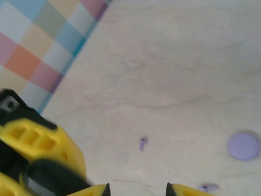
left/right distance from the fingertips to the disc seen at 244,145
Answer: The off-center distance of the disc seen at 244,145 from the gripper centerline is 0.19 m to the right.
Still short of the disc seen at 244,145 after the jaws advance 0.09 m straight ahead? (Y/N)
Answer: Y.
